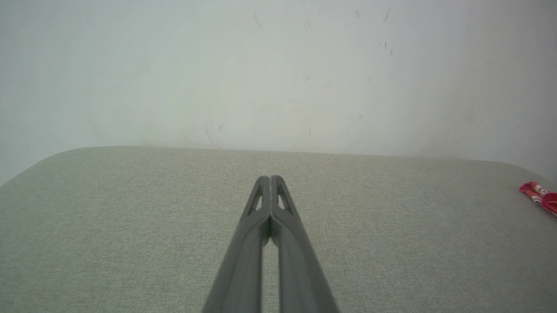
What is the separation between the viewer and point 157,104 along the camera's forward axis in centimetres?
50.0

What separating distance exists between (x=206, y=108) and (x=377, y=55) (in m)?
0.408

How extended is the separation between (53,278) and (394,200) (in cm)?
40.6

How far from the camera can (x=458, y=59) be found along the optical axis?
48.5 cm

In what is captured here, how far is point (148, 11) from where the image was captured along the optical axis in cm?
40.7

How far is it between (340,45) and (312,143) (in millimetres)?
237

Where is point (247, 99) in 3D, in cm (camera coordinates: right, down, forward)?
(-6.8, -11.9, 50.3)

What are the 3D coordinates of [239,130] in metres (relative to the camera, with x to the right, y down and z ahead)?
(-0.094, -0.049, 0.539)

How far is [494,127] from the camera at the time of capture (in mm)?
577

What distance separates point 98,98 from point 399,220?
25.40 inches

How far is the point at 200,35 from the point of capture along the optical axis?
1.424 ft

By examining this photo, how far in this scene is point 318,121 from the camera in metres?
0.539

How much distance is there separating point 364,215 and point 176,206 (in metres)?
0.245

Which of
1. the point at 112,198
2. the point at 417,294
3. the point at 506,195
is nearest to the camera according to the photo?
the point at 417,294

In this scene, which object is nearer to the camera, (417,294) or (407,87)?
(417,294)

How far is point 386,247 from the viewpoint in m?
0.238

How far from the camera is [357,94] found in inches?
20.15

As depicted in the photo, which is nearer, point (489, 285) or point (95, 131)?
point (489, 285)

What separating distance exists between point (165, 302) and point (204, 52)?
0.438m

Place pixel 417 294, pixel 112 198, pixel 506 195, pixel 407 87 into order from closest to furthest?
pixel 417 294 < pixel 112 198 < pixel 506 195 < pixel 407 87

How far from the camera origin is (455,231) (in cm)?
26.7

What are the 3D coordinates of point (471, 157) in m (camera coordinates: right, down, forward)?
(0.581, 0.021, 0.619)

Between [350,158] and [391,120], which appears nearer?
[350,158]
